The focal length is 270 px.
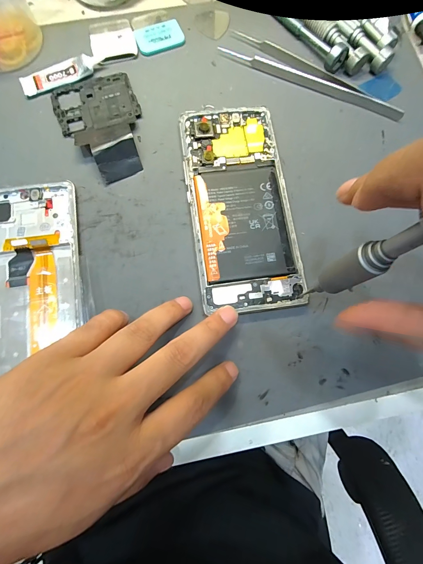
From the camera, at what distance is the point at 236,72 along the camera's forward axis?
0.229 m

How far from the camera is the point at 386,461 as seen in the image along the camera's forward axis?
0.354 m

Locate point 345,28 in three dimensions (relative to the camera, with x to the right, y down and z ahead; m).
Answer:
(0.113, -0.213, 0.229)

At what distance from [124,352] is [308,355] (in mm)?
119

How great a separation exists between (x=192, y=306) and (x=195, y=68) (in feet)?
0.661

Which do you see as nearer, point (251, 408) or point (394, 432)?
point (251, 408)

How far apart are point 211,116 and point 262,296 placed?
5.79 inches

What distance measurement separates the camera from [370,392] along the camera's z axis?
18.1cm

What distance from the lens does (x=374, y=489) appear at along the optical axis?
0.340m

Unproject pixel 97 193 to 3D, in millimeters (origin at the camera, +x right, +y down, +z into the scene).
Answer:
(-85, -66, 203)

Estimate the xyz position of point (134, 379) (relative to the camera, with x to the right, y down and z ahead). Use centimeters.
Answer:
(-3.6, 4.6, 12.9)

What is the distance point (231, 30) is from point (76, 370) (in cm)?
29.4

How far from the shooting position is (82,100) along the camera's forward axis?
0.217 metres

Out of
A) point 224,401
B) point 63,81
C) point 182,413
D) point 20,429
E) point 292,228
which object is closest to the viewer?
point 20,429

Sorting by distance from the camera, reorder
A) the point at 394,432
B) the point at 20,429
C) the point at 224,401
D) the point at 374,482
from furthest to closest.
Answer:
the point at 394,432
the point at 374,482
the point at 224,401
the point at 20,429

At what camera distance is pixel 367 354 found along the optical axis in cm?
18.4

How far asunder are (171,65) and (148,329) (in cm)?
22.3

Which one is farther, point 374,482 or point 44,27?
point 374,482

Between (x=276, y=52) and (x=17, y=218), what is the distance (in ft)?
0.804

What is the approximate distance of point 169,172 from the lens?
0.208 meters

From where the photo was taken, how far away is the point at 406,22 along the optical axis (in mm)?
246

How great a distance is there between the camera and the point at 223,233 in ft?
0.627

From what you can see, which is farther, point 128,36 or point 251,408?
point 128,36
